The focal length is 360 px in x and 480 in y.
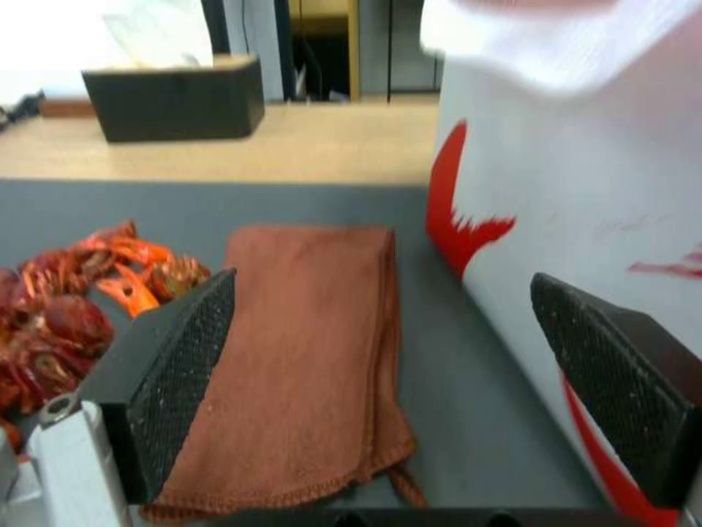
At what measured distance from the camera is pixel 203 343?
94 millimetres

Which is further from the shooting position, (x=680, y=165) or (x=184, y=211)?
(x=184, y=211)

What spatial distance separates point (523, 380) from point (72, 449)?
230 mm

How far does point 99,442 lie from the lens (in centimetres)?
6.3

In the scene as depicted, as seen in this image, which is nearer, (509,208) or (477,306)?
(509,208)

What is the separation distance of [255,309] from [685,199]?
22.6 cm

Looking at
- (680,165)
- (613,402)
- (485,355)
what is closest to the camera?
(613,402)

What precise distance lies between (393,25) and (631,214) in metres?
2.461

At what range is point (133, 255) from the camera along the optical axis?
0.296 metres

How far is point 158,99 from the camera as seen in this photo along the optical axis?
51.9 centimetres

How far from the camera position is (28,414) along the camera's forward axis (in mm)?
217

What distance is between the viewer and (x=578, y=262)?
0.156m

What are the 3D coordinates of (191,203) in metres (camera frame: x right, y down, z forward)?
(-0.179, -0.055, 0.407)

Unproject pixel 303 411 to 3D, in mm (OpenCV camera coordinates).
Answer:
(-25, 59, 197)

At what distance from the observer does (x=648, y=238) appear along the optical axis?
12.6 centimetres

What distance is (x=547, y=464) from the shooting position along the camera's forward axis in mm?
188

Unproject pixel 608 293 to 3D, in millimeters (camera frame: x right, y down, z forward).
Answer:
(105, 8, 145)

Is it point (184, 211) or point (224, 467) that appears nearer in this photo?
point (224, 467)

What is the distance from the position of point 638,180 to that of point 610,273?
30 millimetres

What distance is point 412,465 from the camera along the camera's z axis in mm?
191

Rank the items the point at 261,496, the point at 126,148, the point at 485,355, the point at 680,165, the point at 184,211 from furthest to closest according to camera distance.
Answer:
the point at 126,148 > the point at 184,211 > the point at 485,355 > the point at 261,496 > the point at 680,165

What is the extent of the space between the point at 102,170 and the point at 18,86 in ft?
1.323

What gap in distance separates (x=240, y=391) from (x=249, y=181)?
277mm
